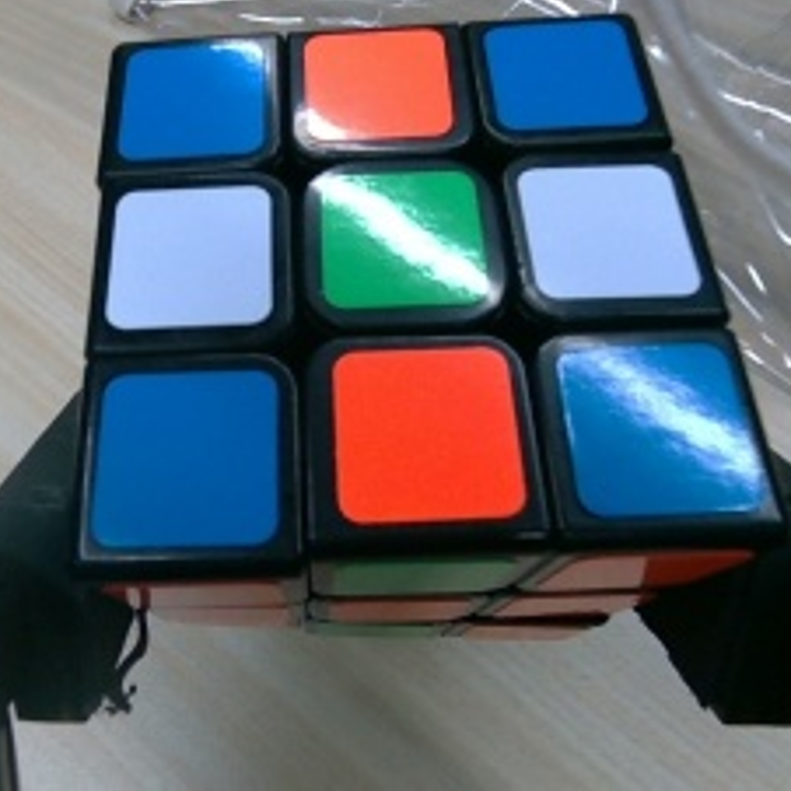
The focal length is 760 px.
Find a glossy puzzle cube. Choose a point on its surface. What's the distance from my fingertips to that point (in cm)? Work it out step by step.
Where the fingertips would meet: at (370, 415), depth ≈ 11.2 cm
Glossy puzzle cube: at (418, 281), depth ≈ 7.3 cm
Ahead = object depth - fingertip depth = 7.3 - 11.2 = -3.9 cm
Right of the fingertips ≈ 0.2 cm
Down from the fingertips ≈ -1.5 cm
Total distance = √(ahead² + right² + down²) = √((-3.9)² + 0.2² + (-1.5)²) = 4.2 cm
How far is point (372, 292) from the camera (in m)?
0.073
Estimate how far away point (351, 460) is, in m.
0.065
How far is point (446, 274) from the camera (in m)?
0.073
